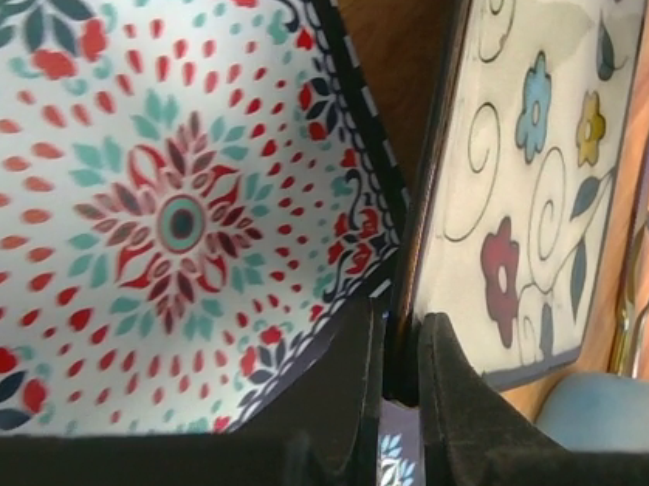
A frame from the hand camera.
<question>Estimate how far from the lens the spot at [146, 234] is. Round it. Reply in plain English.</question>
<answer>Somewhere near 14 centimeters.</answer>
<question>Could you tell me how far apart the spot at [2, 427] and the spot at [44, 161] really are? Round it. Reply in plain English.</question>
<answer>5 centimeters or so.</answer>
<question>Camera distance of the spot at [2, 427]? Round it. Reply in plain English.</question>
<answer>Around 12 centimeters.</answer>
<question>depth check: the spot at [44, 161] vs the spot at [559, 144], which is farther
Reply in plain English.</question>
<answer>Farther: the spot at [559, 144]</answer>
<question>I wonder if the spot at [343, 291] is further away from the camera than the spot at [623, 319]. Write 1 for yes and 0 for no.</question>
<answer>0</answer>
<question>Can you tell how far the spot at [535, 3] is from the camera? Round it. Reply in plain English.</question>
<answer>I'd say 19 centimeters.</answer>
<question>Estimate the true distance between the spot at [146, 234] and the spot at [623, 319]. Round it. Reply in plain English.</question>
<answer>The distance is about 32 centimeters.</answer>
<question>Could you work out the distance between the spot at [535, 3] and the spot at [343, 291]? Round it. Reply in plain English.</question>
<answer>I'd say 10 centimeters.</answer>
